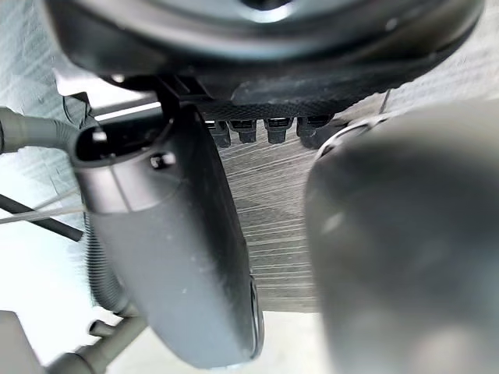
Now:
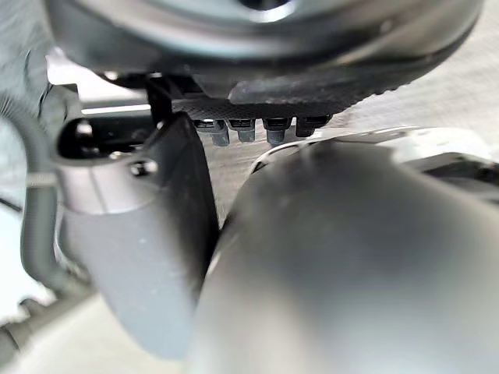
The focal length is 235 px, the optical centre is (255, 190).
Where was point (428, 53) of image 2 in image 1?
on the gripper
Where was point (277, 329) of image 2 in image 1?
out of view
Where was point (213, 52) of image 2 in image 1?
moved
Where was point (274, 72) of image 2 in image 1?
on the gripper
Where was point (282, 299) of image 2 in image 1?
out of view
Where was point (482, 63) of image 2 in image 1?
out of view
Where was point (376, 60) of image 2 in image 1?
on the gripper
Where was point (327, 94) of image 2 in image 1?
on the gripper
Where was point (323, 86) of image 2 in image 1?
on the gripper
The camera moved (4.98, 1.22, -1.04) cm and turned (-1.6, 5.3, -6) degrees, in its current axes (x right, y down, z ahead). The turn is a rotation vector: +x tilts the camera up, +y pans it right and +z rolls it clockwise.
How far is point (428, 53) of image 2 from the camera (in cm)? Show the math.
In image 1: it moves with the camera, so can't triangulate
Estimated depth ≈ 4.9 cm
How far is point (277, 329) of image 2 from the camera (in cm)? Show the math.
In image 1: out of view, so can't triangulate
Estimated depth ≈ 4.9 cm
